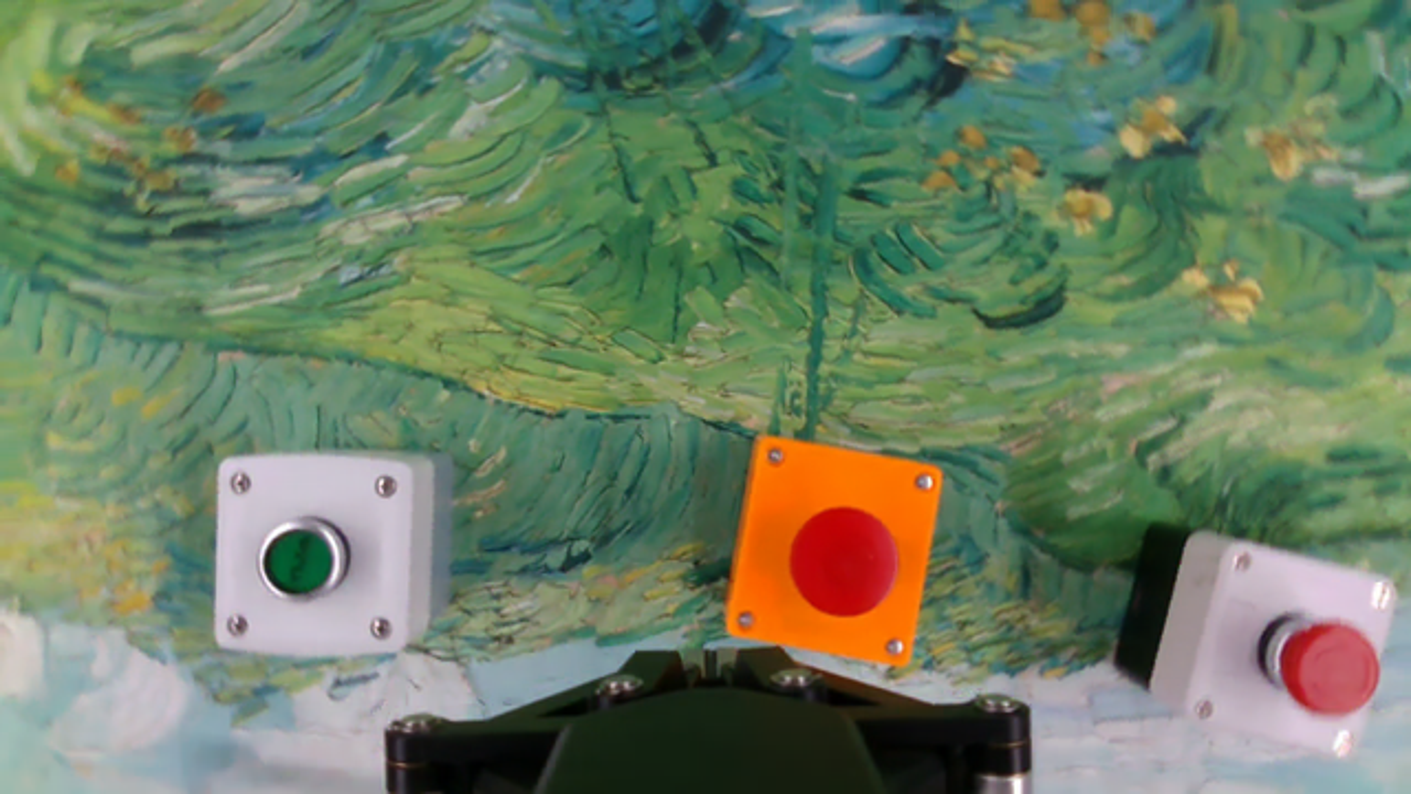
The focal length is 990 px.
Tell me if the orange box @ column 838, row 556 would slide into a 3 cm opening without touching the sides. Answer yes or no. No.
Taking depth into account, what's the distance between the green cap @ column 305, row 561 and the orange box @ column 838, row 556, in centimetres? 19 cm.
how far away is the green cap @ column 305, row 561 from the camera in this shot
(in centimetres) 36 cm.
